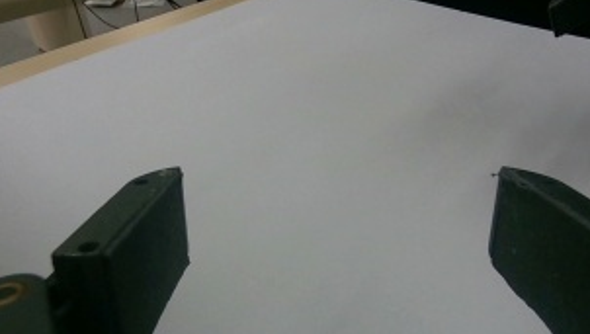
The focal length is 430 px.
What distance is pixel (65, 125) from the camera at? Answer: Approx. 35.1 centimetres
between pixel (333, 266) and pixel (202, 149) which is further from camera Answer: Pixel (202, 149)
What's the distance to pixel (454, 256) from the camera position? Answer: Approx. 24.6 centimetres
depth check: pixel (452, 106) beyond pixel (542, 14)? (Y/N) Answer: N
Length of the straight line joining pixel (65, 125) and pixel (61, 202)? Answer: Approx. 9.5 centimetres
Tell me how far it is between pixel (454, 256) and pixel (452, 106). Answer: Approx. 17.0 centimetres
